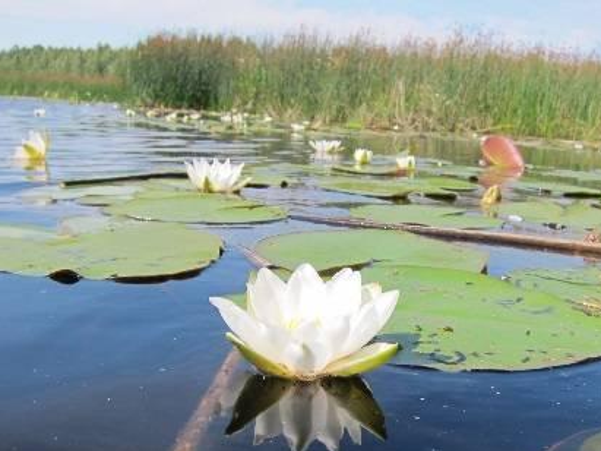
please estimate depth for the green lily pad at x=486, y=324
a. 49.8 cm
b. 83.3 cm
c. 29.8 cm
b. 83.3 cm
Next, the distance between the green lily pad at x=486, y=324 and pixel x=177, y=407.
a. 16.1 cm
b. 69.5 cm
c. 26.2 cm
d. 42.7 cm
c. 26.2 cm
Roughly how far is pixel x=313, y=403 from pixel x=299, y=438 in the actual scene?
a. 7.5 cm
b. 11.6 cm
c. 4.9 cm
c. 4.9 cm
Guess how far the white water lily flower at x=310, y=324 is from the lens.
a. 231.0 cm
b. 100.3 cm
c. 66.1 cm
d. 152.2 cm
c. 66.1 cm
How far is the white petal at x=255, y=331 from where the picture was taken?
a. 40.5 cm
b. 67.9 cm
b. 67.9 cm
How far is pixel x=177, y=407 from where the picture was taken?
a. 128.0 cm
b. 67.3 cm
b. 67.3 cm
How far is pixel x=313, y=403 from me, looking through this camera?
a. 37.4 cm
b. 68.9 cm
b. 68.9 cm
